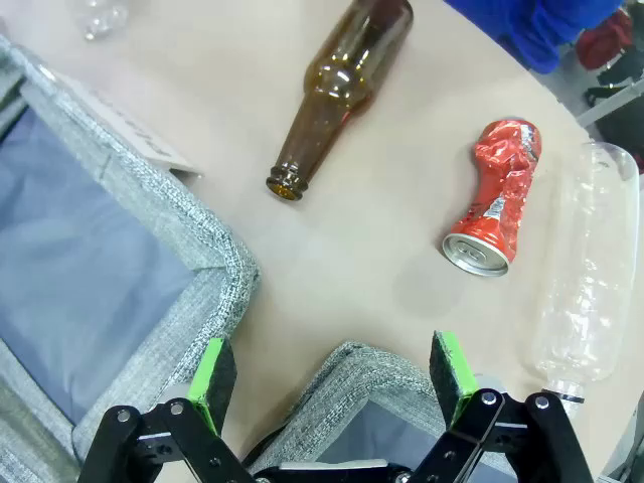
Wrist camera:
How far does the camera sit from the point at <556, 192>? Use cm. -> 30.2
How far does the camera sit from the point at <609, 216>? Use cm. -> 31.1
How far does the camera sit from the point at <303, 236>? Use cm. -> 26.1
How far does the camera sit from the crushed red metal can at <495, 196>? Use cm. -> 24.2
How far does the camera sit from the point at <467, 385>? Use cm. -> 10.3
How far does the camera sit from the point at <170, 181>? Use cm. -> 16.7
